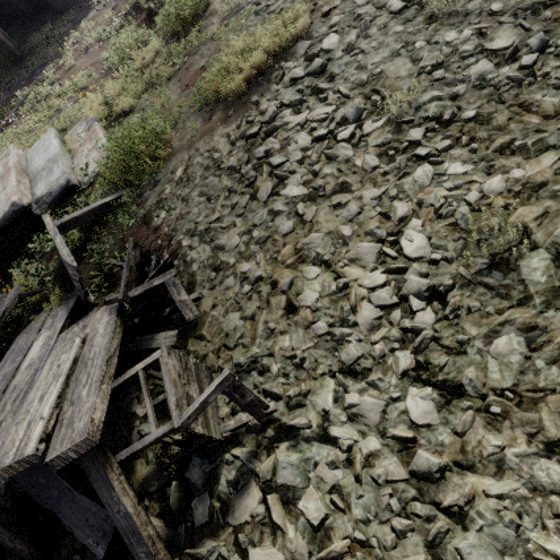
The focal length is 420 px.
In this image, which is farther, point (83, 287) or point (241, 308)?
point (83, 287)

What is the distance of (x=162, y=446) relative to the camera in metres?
3.33

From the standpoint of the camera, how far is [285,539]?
2574 mm

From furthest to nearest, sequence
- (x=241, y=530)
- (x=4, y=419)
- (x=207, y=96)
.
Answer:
(x=207, y=96)
(x=4, y=419)
(x=241, y=530)

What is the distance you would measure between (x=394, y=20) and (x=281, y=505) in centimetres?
461

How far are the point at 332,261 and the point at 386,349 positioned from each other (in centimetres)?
86

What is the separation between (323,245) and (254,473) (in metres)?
1.79

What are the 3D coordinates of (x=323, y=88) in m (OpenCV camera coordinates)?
(0.44, -2.00, 4.42)

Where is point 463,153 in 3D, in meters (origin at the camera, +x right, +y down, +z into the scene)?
(1.36, -0.95, 3.25)

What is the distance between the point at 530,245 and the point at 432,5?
111 inches

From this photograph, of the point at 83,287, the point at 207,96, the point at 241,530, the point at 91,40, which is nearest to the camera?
the point at 241,530

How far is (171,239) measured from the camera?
15.0 ft

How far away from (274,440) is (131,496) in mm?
1029

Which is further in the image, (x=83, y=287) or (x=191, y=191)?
(x=191, y=191)

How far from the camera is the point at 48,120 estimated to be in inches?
382

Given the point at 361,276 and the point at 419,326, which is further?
the point at 361,276

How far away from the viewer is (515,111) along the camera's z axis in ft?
10.5

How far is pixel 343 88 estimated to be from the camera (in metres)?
4.27

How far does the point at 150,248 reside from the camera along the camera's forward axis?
4682 millimetres

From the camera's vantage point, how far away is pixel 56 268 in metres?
5.57

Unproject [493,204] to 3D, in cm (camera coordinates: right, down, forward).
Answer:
(136, -48, 279)

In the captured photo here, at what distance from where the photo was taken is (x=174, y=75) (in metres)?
6.60

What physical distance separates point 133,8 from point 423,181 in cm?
1127
